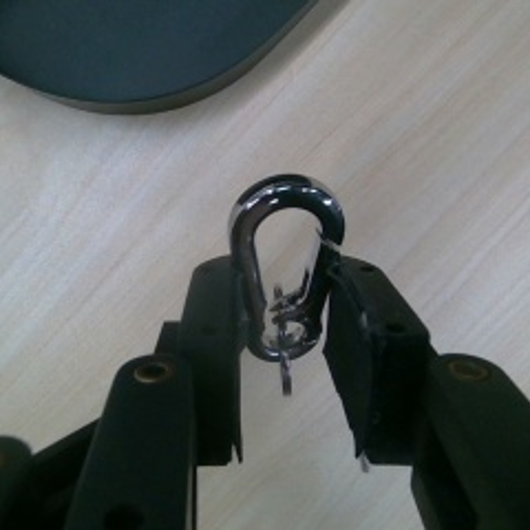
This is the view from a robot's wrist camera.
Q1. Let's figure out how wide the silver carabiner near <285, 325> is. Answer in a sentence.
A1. That'd be about 0.019 m.

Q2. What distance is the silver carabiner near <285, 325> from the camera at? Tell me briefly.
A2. 0.110 m.

